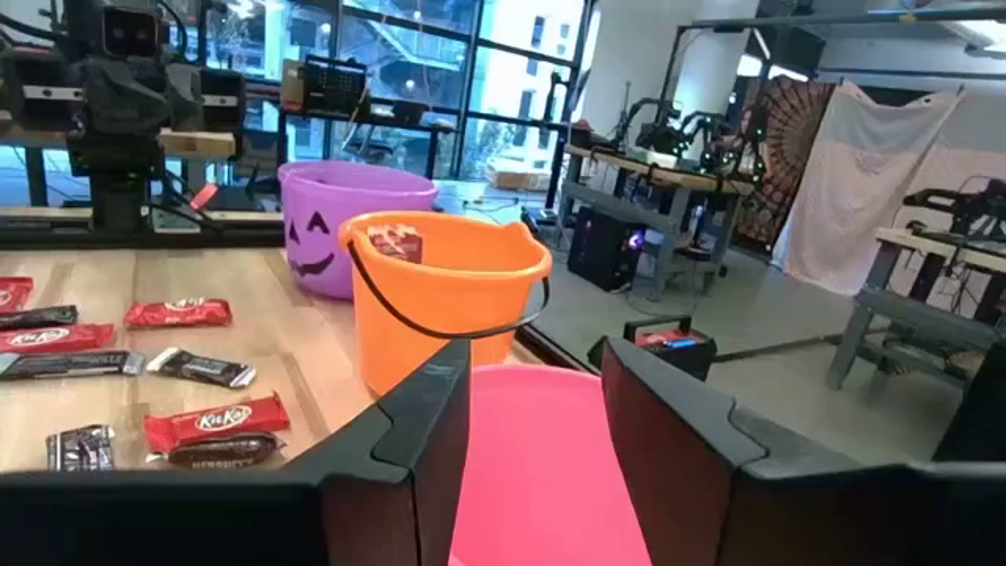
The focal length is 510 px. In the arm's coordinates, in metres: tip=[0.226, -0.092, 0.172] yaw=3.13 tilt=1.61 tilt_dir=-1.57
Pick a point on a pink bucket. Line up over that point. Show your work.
Pink bucket: pixel (543, 474)
Where the gripper would land: below the picture
Offset right in the picture: about 0.034 m
Offset up in the picture: about 0.130 m
Picture right, in the arm's axes = (cos(yaw), sin(yaw)) = (cos(3.13), sin(3.13)) = (-1.000, 0.012)
Picture up, in the arm's axes = (-sin(yaw), cos(yaw)) = (-0.012, -1.000)
Move = offset right * picture right + offset up * picture up = 0.034 * (-1.000, 0.012) + 0.130 * (-0.012, -1.000) = (-0.036, -0.130) m
New position = tip + move = (0.226, -0.092) + (-0.036, -0.130) = (0.190, -0.222) m
Length of the move = sqrt((-0.036)^2 + (-0.130)^2) = 0.135 m
Lined up to begin with (within 0.02 m)? 0.135 >= 0.02, so no
